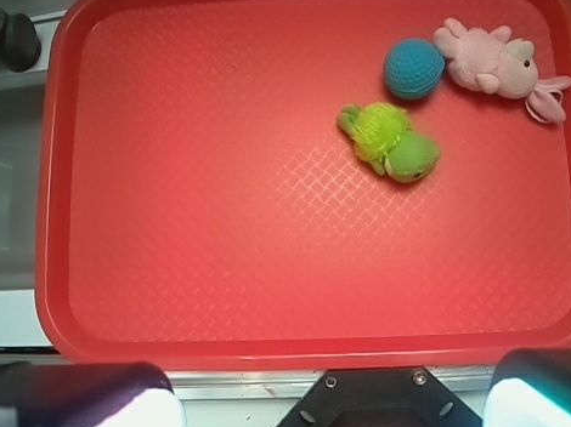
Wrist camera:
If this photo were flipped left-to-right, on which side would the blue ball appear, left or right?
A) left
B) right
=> A
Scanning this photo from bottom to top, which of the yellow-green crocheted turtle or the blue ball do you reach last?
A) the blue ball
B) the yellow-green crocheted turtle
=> A
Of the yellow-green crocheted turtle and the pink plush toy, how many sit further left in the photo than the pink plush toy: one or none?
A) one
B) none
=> A
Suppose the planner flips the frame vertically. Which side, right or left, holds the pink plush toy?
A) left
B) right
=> B
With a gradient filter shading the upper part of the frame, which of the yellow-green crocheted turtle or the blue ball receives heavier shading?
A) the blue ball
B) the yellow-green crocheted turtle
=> A
